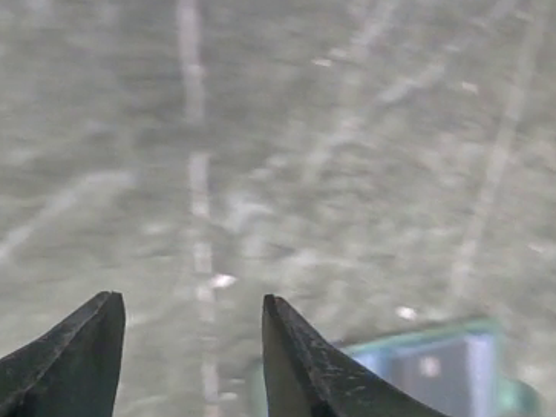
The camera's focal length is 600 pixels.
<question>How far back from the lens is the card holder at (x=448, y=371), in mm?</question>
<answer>358 millimetres</answer>
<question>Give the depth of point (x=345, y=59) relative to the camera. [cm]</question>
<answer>31.6 centimetres</answer>
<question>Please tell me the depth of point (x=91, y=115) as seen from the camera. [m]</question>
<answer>0.266 metres</answer>
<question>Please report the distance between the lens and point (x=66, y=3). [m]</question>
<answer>0.259 metres</answer>
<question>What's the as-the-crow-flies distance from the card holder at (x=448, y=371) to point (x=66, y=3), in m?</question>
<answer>0.284 metres</answer>
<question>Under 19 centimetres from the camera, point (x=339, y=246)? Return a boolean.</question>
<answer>false</answer>
